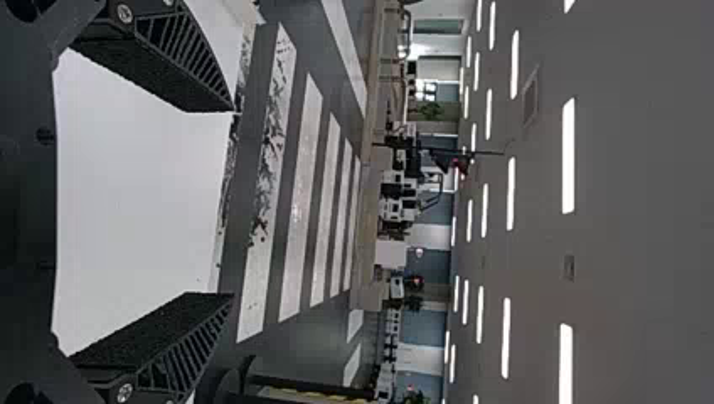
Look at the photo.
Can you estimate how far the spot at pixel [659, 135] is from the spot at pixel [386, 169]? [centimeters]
482.3 centimeters

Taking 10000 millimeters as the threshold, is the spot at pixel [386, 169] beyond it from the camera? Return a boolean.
False

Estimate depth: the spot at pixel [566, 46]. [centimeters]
435.5 centimeters

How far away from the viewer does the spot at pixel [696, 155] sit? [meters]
2.166 meters

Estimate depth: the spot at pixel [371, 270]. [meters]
7.665 meters

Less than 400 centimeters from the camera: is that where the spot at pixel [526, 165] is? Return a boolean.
False

